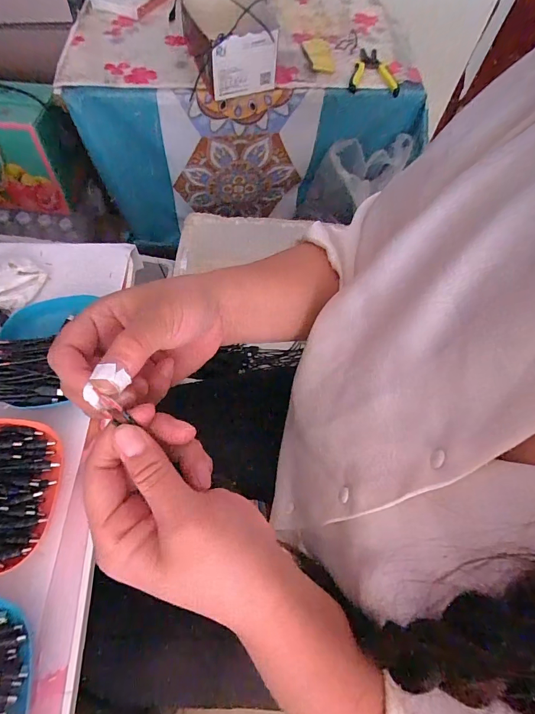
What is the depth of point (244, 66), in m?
0.66
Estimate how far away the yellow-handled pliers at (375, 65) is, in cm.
74.2
